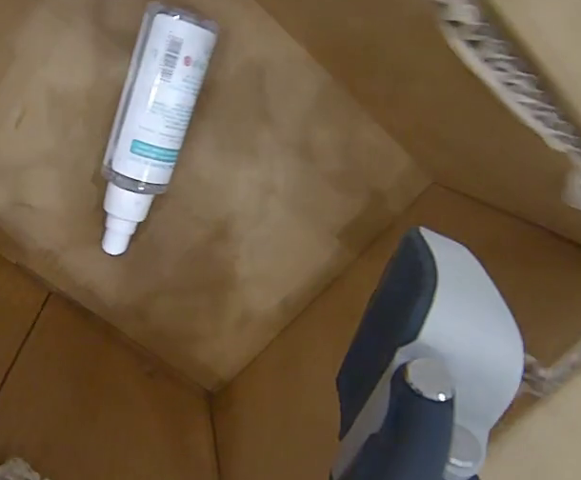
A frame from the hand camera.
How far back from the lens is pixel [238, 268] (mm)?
Roughly 312 millimeters
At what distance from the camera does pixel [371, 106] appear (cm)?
Roughly 27.4 centimeters
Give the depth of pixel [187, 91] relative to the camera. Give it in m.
Roughly 0.233 meters
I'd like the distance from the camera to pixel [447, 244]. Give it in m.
Roughly 0.103 meters
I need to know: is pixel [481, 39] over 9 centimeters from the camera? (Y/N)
Y
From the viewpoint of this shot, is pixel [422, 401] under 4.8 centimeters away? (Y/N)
N
